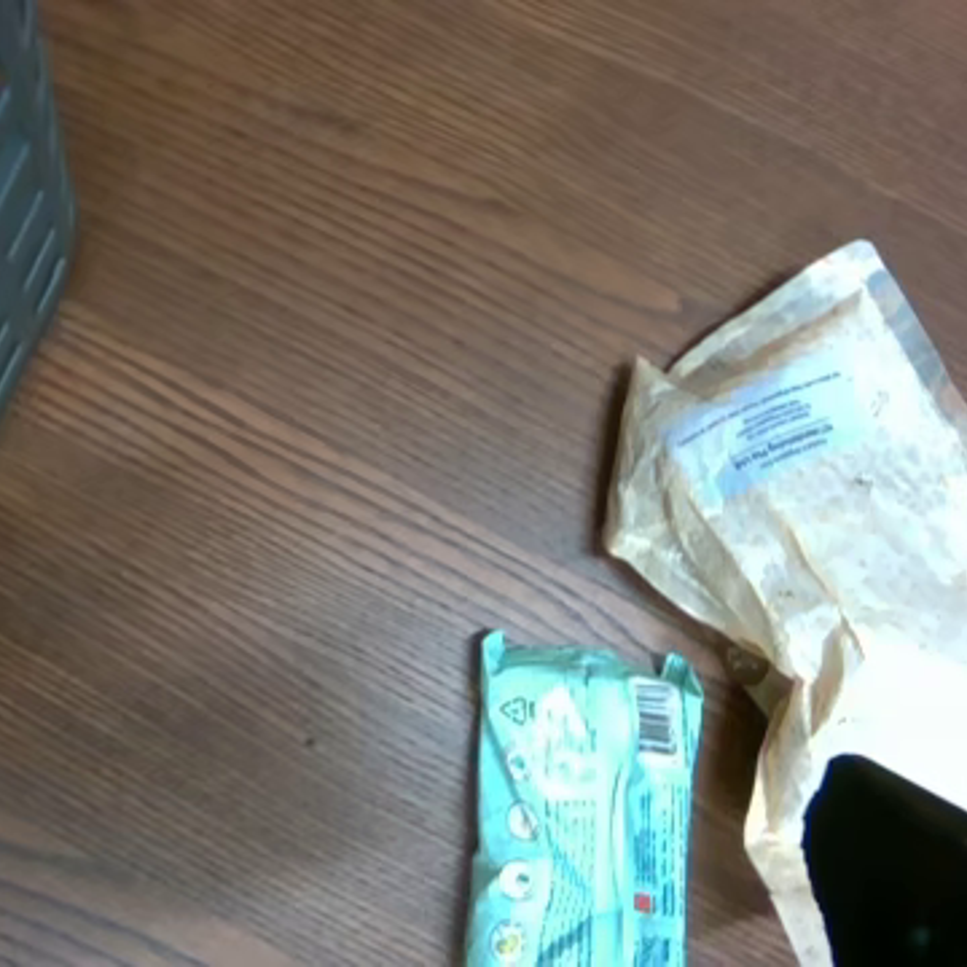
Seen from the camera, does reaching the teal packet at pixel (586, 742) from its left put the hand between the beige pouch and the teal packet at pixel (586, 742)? No.
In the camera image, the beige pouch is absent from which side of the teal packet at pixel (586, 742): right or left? Left.
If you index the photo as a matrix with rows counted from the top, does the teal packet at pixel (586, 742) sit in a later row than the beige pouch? Yes.
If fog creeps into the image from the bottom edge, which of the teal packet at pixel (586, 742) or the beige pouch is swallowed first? The teal packet.
